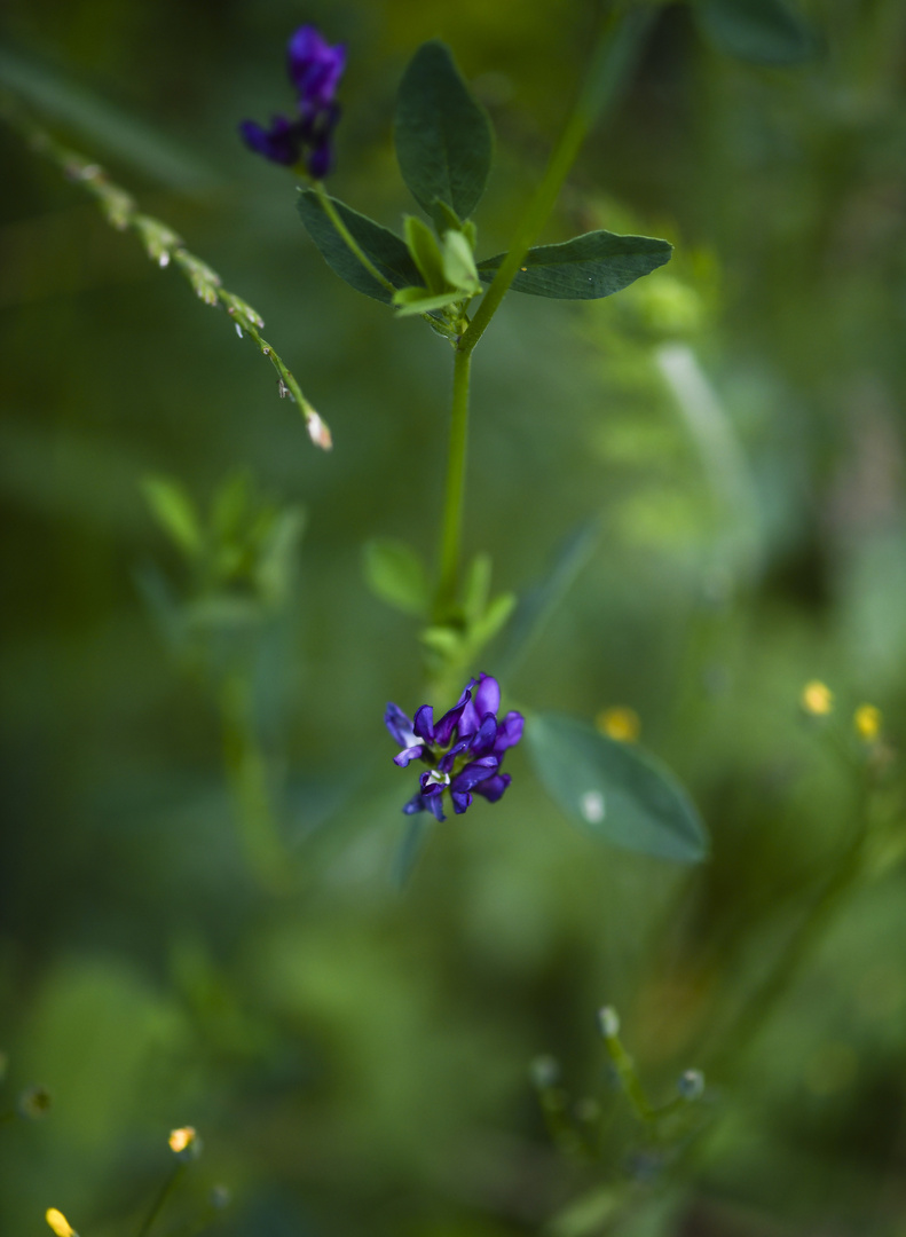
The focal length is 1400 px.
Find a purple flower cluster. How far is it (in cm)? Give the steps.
Pixel: (312, 107)
Endpoints: (289, 166), (322, 39)
Size in the image = √((322 - 289)² + (166 - 39)²) = 131 px
Real size ≈ 1.8 cm
Depth = focal length × real size / size in the image = 1400 × 1.8 / 131 = 19.2 cm
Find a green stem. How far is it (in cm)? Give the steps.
Pixel: (566, 151)
Endpoints: (464, 352), (640, 8)
Size in the image = √((640 - 464)² + (352 - 8)²) = 386 px
Real size ≈ 4.9 cm
Depth = focal length × real size / size in the image = 1400 × 4.9 / 386 = 17.8 cm
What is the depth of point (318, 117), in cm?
18.9
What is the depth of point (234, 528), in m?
0.247
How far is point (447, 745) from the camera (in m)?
0.184
